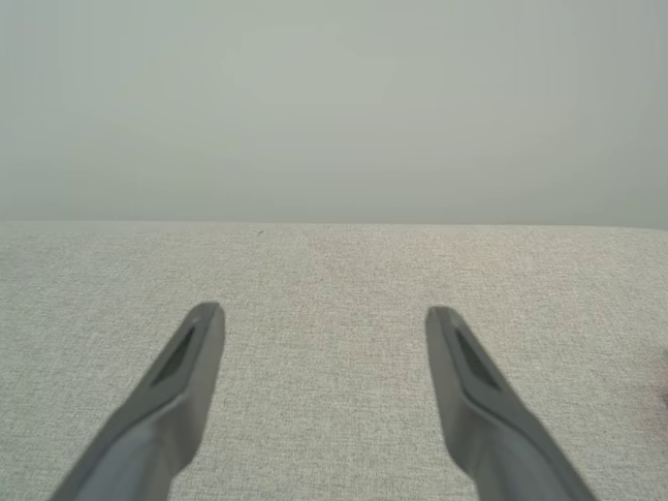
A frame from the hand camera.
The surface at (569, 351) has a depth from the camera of 341 millimeters.
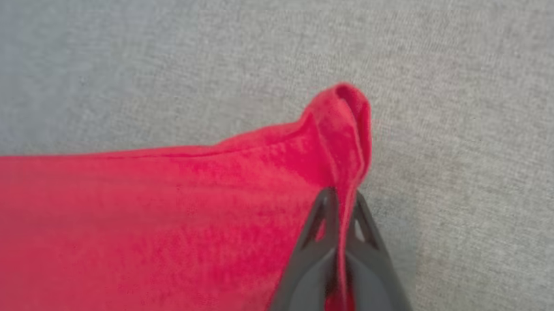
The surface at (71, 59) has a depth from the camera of 218 millimeters.
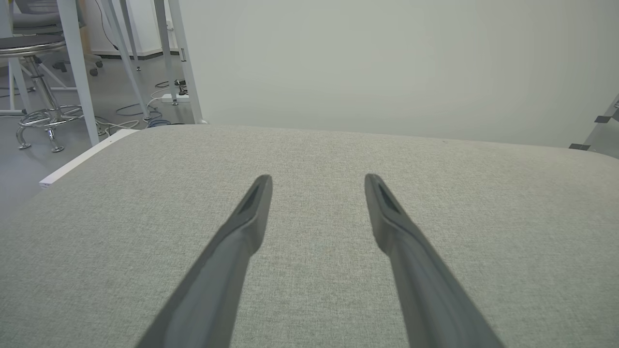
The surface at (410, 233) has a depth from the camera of 73 millimeters.
